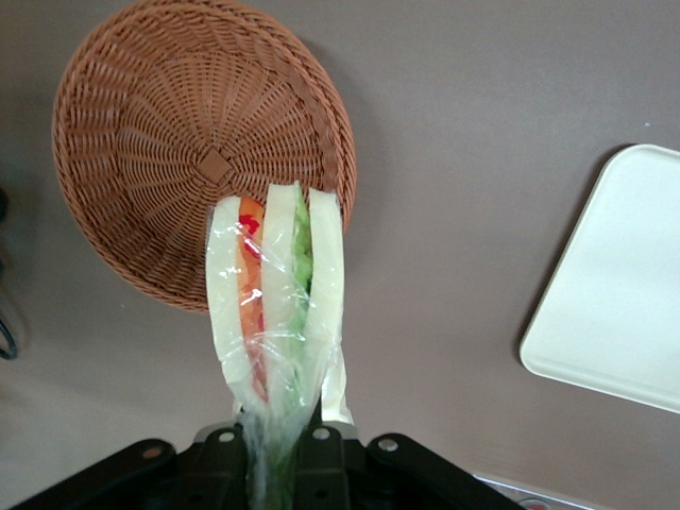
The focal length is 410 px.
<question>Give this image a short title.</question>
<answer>Gripper holding a wrapped sandwich</answer>
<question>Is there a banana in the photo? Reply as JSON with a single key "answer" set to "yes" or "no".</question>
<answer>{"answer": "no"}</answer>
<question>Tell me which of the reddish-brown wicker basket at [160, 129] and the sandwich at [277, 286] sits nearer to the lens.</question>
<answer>the sandwich</answer>
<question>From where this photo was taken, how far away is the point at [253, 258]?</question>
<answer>0.156 metres</answer>
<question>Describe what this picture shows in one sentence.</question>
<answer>A black gripper holds a plastic-wrapped sandwich over a grey surface, with a round brown wicker basket behind it and a white tray to the right.</answer>
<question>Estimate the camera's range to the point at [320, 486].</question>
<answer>0.087 metres</answer>
